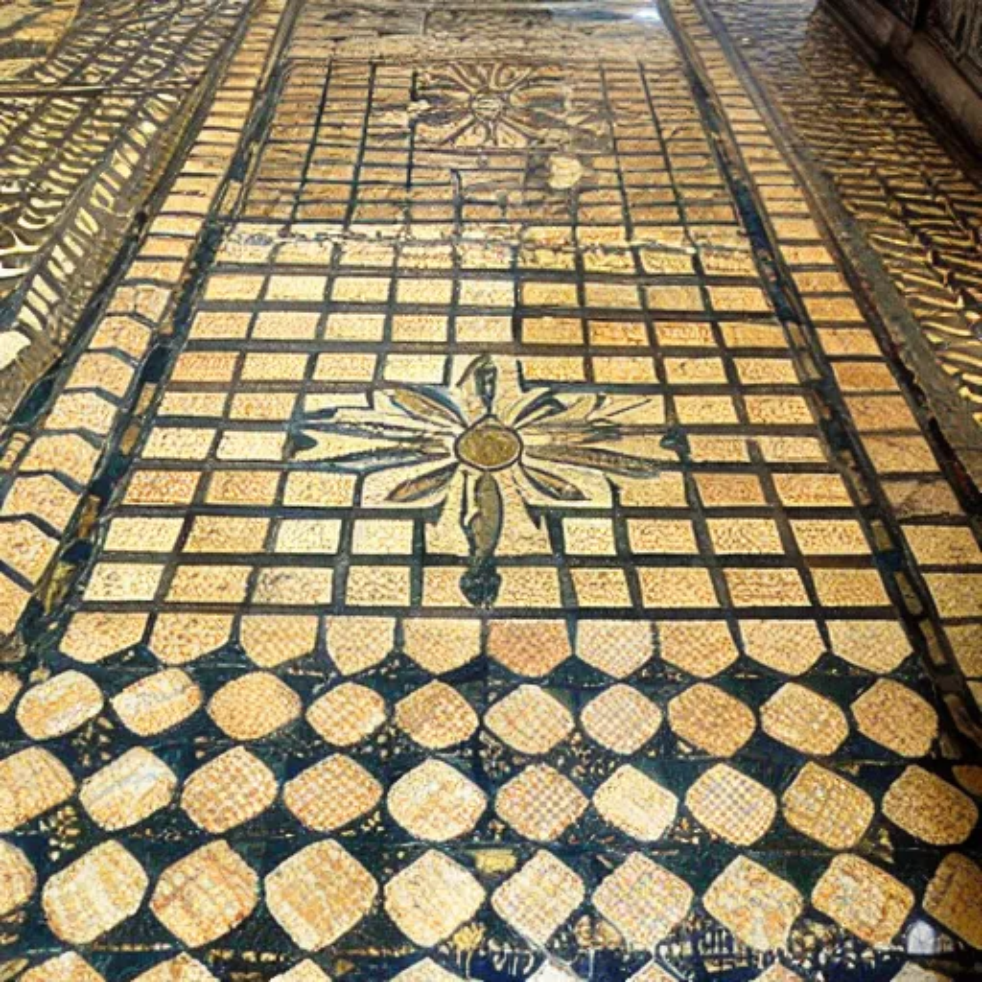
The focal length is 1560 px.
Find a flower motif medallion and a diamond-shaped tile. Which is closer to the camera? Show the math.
Flower motif medallion: at (488, 455), depth ≈ 221.1 cm
Diamond-shaped tile: at (319, 894), depth ≈ 174.7 cm
Comparison: 174.7 < 221.1
Closer: diamond-shaped tile
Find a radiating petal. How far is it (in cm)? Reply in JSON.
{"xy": [597, 461], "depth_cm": 220.9}
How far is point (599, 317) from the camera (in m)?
2.494
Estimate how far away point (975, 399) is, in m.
2.329
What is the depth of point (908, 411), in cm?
230.8
